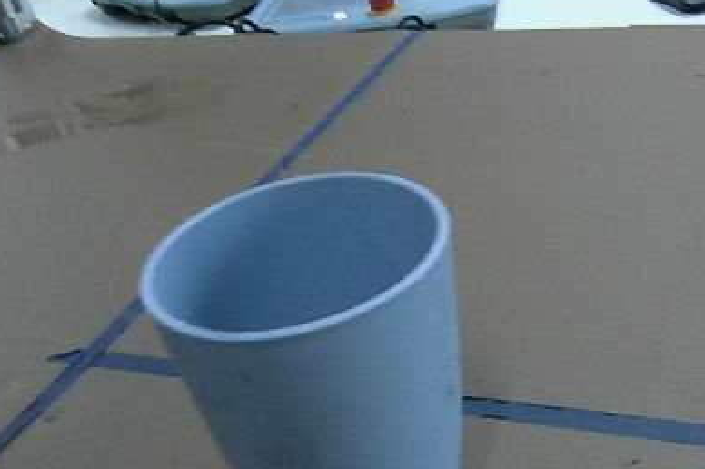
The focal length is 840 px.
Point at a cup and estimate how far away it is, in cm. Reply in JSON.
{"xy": [300, 302], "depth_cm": 26.0}
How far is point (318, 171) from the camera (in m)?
0.488
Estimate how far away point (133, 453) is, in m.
0.318
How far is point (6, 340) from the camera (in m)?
0.390
